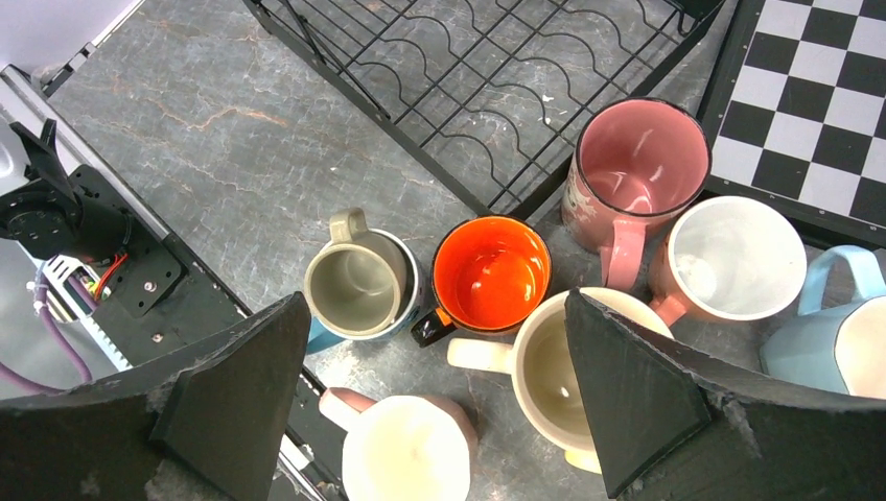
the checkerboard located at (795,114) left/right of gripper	right
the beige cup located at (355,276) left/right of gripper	left
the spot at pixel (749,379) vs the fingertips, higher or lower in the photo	lower
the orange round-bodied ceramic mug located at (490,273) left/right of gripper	right
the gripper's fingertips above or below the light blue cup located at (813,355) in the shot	above
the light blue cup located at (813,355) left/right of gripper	right
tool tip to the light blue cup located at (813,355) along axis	4.3 centimetres
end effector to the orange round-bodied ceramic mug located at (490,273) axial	16.1 centimetres
